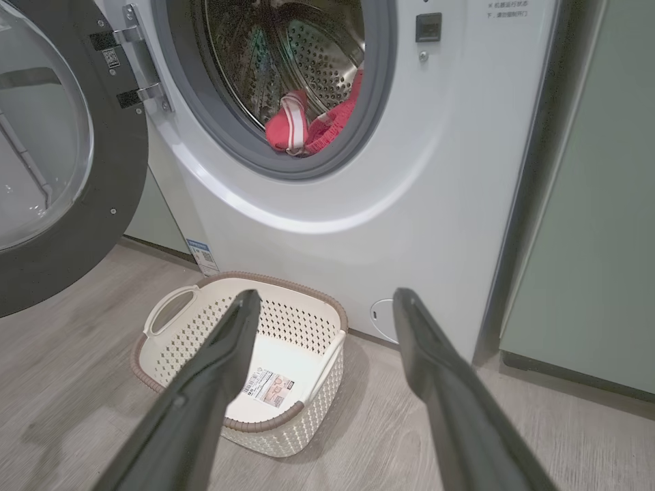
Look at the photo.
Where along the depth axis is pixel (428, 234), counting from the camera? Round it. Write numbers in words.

Forty-four centimetres.

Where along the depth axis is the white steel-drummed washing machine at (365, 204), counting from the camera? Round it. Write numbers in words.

Forty-eight centimetres.

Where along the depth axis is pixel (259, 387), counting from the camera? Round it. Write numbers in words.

Fifty-nine centimetres.

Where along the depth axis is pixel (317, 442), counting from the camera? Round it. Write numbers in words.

Fifty centimetres.

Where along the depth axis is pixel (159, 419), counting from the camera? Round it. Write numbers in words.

Six centimetres.

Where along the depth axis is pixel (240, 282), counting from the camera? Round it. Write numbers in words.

Sixty-three centimetres.

